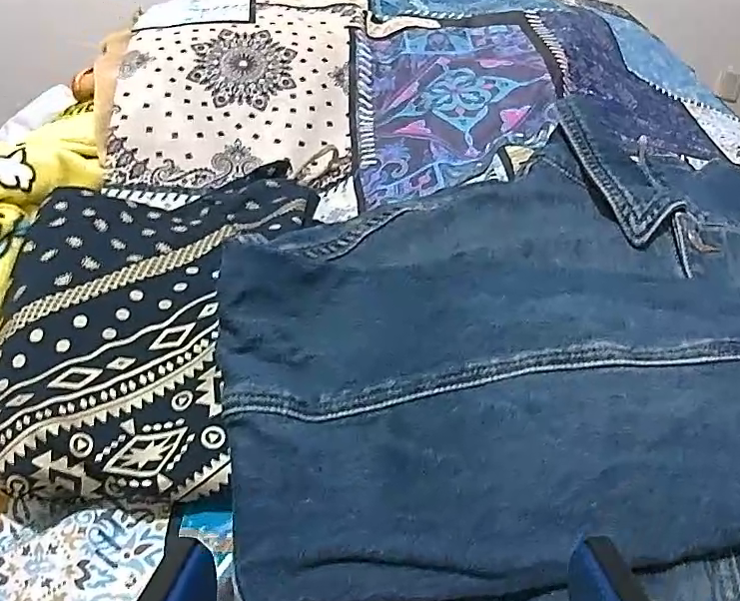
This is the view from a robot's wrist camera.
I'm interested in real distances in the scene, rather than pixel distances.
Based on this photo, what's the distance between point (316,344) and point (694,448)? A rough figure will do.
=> 179 millimetres.
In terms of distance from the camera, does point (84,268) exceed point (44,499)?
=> Yes.
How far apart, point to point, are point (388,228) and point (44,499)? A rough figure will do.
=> 240 millimetres.
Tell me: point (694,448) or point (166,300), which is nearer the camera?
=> Point (694,448).
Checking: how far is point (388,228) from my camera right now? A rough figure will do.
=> 341 millimetres.
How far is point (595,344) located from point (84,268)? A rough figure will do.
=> 291 millimetres.
